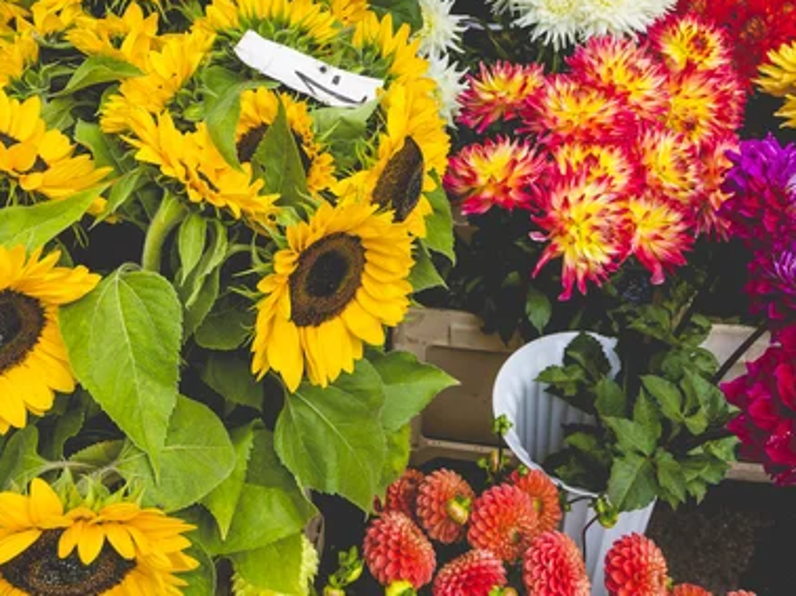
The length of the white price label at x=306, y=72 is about 11 centimeters.
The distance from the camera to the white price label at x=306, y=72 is 97 centimeters.
